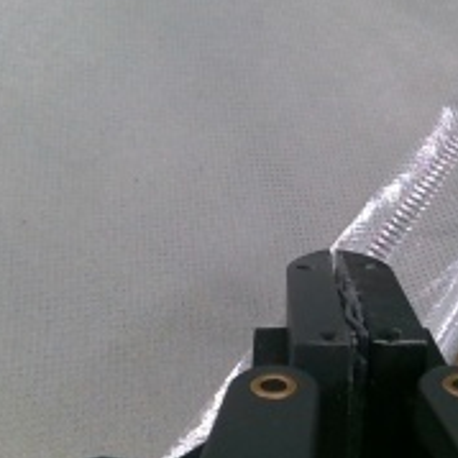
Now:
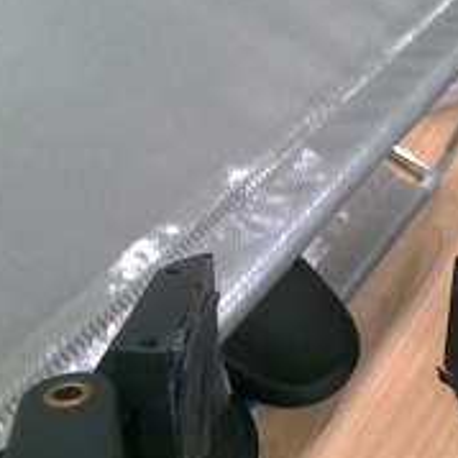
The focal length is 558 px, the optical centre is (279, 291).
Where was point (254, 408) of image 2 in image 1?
hidden
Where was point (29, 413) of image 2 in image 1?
on the gripper
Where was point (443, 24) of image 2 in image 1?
out of view
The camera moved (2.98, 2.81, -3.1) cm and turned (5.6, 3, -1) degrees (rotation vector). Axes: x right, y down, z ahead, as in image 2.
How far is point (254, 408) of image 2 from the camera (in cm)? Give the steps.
In image 1: hidden, so can't triangulate
Estimated depth ≈ 32.5 cm
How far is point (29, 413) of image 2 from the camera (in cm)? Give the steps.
In image 1: it moves with the camera, so can't triangulate
Estimated depth ≈ 6.7 cm
